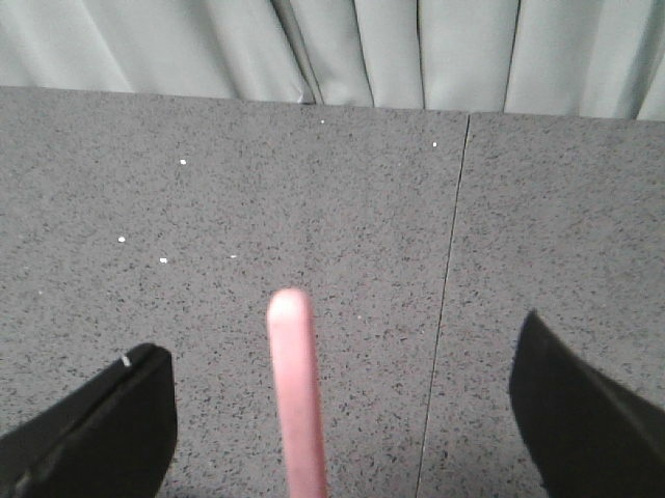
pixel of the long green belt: No long green belt in this image
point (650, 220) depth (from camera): 0.36 m
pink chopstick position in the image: (297, 394)
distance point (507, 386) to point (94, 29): 0.50 m
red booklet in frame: No
